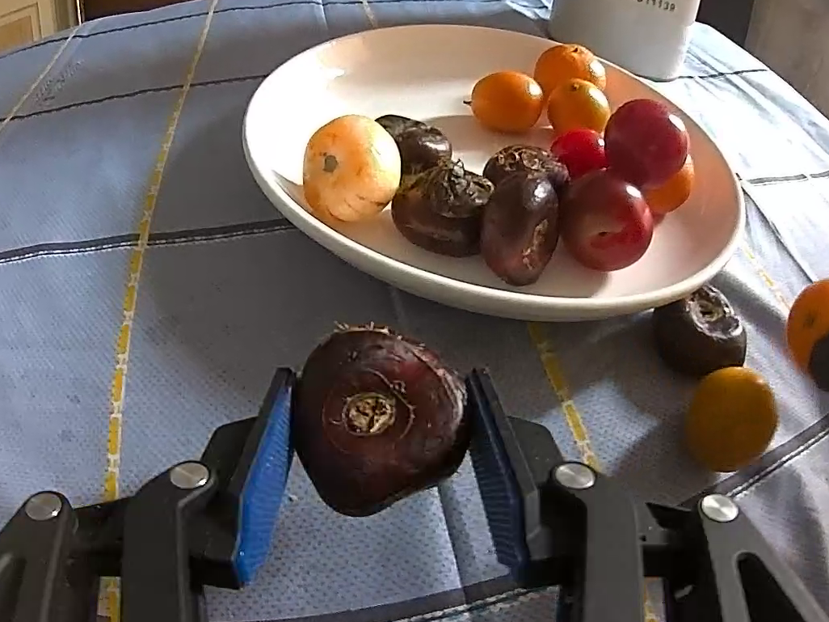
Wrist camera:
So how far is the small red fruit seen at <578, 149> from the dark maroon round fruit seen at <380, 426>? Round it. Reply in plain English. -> Taking depth into account, the small red fruit seen at <578, 149> and the dark maroon round fruit seen at <380, 426> are 7 inches apart.
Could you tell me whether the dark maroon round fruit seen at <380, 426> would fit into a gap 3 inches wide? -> Yes.
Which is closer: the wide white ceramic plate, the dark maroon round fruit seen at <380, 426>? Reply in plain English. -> Of the wide white ceramic plate and the dark maroon round fruit seen at <380, 426>, the one in front from the camera's view is the dark maroon round fruit.
